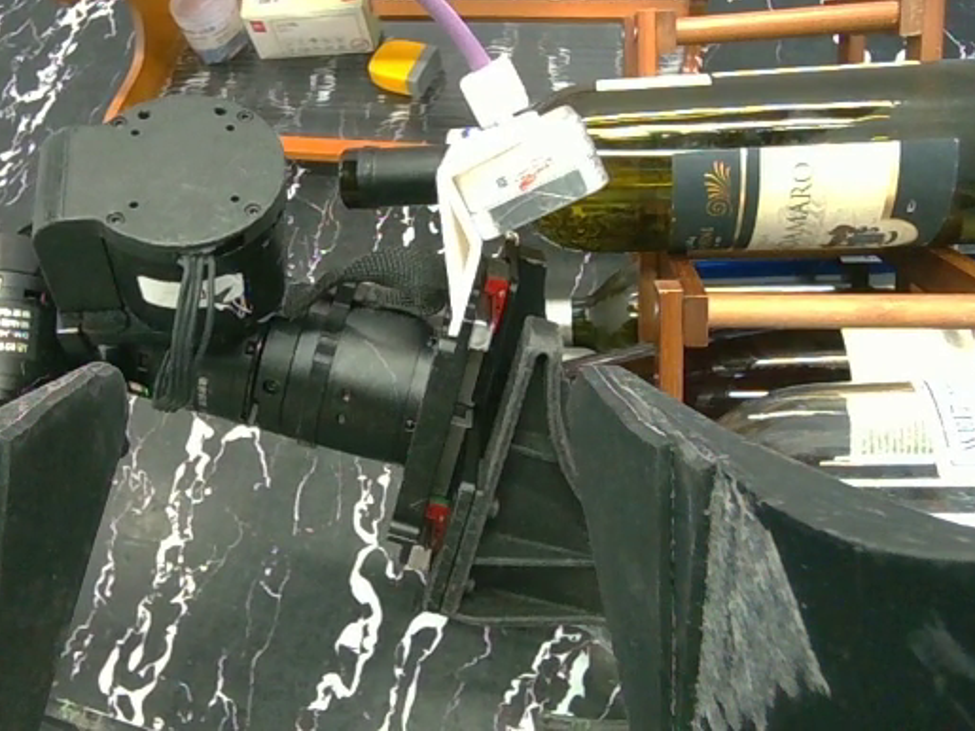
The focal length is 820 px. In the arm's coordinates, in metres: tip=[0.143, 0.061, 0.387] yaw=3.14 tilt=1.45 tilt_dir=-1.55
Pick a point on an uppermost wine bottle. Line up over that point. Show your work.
Uppermost wine bottle: at (839, 158)
Spot straight below the gripper: (528, 670)
Error right in the image ≈ 0.152 m
Error up in the image ≈ 0.137 m
Image right, in the arm's axes = (cos(yaw), sin(yaw)) = (cos(3.14), sin(3.14)) = (-1.000, 0.002)
Image up, in the arm's axes = (-sin(yaw), cos(yaw)) = (-0.002, -1.000)
Move = error right × image right + error up × image up = 0.152 × (-1.000, 0.002) + 0.137 × (-0.002, -1.000) = (-0.152, -0.137) m
New position = tip + move = (0.143, 0.061) + (-0.152, -0.137) = (-0.009, -0.076) m
Distance to move = √((-0.152)² + (-0.137)²) = 0.205 m
Lined up to begin with (within 0.02 m)? 0.205 ≥ 0.02, so no
